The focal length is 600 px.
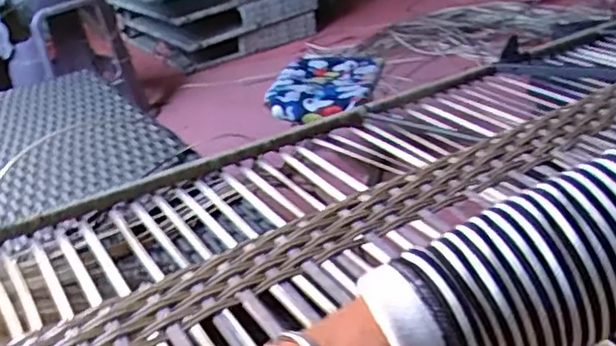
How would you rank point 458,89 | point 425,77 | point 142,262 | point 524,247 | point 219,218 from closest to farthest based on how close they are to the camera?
1. point 524,247
2. point 142,262
3. point 219,218
4. point 458,89
5. point 425,77

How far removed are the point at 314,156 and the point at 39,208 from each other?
1.097 feet

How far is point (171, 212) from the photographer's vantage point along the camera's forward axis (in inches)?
25.55

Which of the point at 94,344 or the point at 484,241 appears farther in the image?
the point at 94,344

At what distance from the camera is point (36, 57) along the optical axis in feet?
5.11

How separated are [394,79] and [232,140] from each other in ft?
1.86

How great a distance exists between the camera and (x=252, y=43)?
2.17 m

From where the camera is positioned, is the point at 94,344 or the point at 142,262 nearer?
the point at 94,344

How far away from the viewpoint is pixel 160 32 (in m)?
2.16

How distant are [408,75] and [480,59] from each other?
0.871ft

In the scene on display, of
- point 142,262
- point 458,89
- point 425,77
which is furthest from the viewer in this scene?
point 425,77

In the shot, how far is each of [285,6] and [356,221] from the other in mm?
1813

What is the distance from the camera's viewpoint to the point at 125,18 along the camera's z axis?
2.26 metres

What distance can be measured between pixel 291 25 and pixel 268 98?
0.96 m

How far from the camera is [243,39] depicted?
7.066 feet

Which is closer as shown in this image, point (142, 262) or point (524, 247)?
point (524, 247)

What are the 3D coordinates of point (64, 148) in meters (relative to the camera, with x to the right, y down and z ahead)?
(-0.342, -0.034, 0.837)

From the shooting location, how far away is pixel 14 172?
0.79 meters

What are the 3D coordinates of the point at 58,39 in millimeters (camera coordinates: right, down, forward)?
(-800, -427, 1910)

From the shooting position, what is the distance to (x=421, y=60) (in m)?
2.04

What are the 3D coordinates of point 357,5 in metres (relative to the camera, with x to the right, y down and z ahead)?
(0.195, -0.659, 2.347)

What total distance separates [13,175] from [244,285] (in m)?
0.50

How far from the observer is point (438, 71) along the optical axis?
204.5cm
